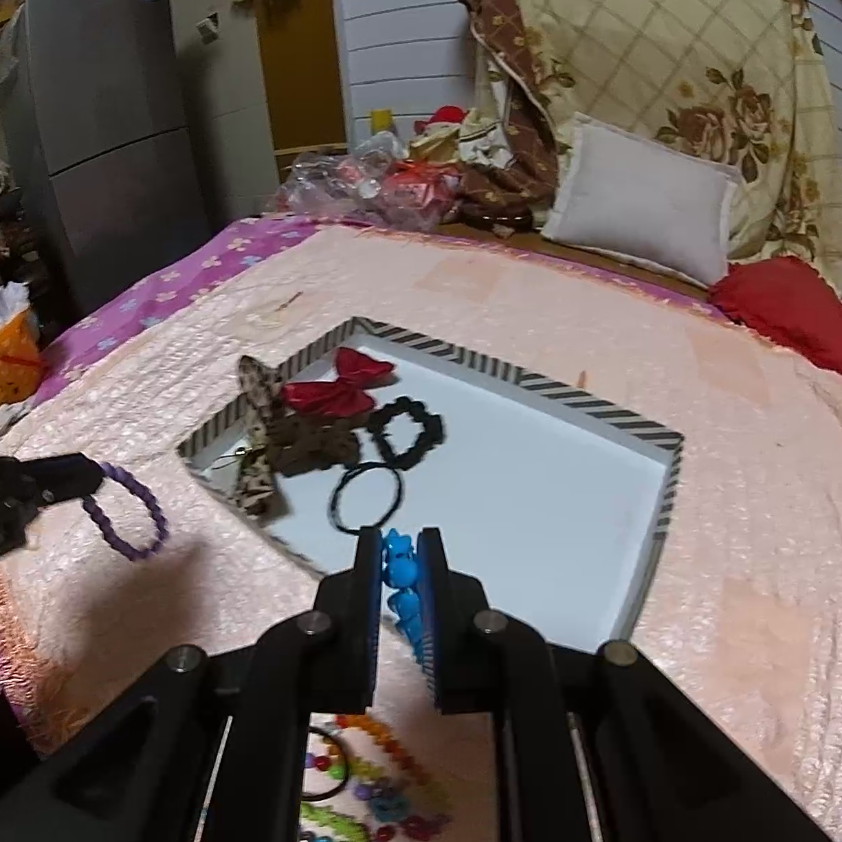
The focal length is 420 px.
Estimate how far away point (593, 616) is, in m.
0.215
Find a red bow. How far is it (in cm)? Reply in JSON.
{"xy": [340, 397], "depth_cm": 34.8}
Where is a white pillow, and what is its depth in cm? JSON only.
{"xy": [649, 205], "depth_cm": 65.1}
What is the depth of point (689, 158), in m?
0.616
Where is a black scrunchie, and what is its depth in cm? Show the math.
Location: (431, 425)
Edge pixels: (376, 448), (437, 415)
Size in pixels = √((437 - 376)² + (448 - 415)²) = 69 px
Physical size ≈ 5.5 cm
Depth = focal length × physical size / size in pixels = 420 × 5.5 / 69 = 33.5 cm
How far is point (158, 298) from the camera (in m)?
0.617
